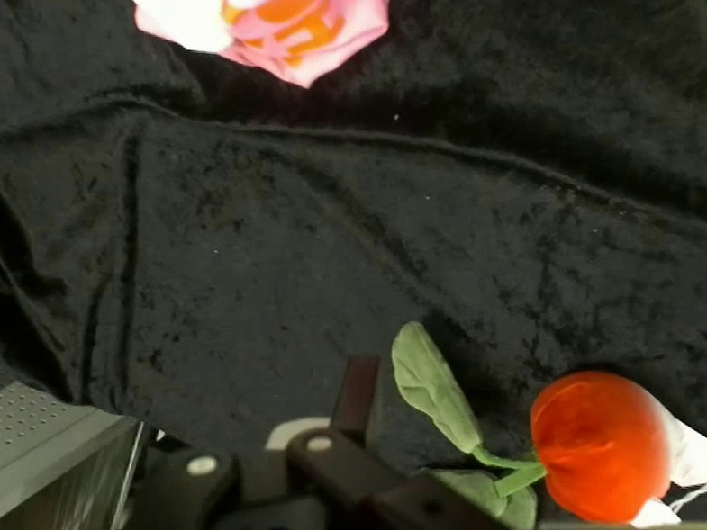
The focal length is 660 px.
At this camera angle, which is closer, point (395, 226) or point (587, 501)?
point (587, 501)

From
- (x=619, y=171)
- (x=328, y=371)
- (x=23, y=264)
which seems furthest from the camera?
(x=23, y=264)

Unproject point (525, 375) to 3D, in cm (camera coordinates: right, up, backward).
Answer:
(10.6, -6.9, -39.7)

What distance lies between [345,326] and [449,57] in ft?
0.593

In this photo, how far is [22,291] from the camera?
0.520m

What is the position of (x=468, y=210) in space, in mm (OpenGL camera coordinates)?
(68, 32, -385)

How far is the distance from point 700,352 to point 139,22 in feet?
1.215

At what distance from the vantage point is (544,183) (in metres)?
0.364

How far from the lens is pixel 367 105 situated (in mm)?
393

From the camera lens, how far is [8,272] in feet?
1.688

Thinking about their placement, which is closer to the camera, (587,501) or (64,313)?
(587,501)

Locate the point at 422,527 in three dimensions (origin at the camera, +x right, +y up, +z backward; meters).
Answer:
(0.009, -0.035, -0.085)

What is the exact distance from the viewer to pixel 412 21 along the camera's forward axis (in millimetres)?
371

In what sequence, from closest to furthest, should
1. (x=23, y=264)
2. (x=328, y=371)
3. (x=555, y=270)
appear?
(x=555, y=270), (x=328, y=371), (x=23, y=264)

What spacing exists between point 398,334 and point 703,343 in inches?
6.87

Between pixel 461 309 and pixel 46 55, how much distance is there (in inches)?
12.65

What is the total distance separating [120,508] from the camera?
175.6 cm

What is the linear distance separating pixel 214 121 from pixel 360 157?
97 millimetres

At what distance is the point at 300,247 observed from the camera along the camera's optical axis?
435 millimetres

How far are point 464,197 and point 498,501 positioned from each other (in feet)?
0.593

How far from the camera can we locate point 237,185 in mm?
441

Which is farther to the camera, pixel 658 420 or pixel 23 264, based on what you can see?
pixel 23 264

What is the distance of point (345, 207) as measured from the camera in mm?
415
